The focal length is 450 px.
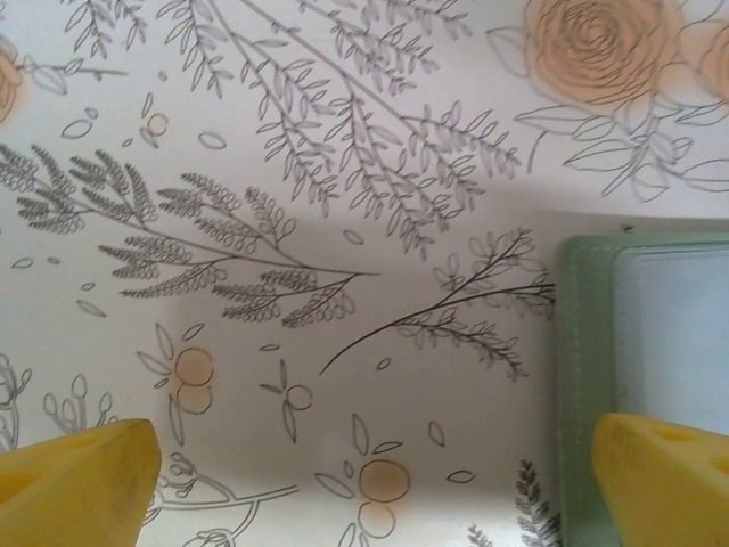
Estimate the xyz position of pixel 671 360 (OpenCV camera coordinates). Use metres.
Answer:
(0.075, 0.021, 0.109)

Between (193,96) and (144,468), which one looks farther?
(193,96)

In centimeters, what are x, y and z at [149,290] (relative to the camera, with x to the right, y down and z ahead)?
(-5.9, 0.4, 12.0)

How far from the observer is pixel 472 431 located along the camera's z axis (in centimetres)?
11.3

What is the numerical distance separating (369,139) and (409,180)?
0.015 meters

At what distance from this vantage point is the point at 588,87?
0.116 metres

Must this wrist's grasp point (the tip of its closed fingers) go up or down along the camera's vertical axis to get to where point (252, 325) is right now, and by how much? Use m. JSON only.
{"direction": "up", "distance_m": 0.021}

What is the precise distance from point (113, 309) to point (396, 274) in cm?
7.8

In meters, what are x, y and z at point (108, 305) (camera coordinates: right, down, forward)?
(-0.071, 0.009, 0.121)

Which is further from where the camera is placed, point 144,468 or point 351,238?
point 351,238

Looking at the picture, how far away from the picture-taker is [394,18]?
0.394 feet

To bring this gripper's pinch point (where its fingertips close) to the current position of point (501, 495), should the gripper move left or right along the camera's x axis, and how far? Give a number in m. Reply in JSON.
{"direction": "right", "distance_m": 0.032}

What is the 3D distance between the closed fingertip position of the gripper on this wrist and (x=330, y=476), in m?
0.030

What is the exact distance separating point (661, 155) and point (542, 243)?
3.8 cm

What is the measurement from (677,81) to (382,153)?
3.11 inches

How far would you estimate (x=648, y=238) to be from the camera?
4.40 inches

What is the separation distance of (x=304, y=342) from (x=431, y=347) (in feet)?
0.108

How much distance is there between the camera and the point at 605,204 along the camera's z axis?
0.114 metres

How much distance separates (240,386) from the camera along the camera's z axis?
0.384ft

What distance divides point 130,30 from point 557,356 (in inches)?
5.80

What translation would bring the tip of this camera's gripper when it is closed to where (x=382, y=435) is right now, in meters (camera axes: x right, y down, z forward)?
(0.002, 0.007, 0.020)

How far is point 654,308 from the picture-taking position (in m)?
0.110

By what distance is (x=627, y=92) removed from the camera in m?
0.115

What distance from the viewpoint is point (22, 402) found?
12.1 cm
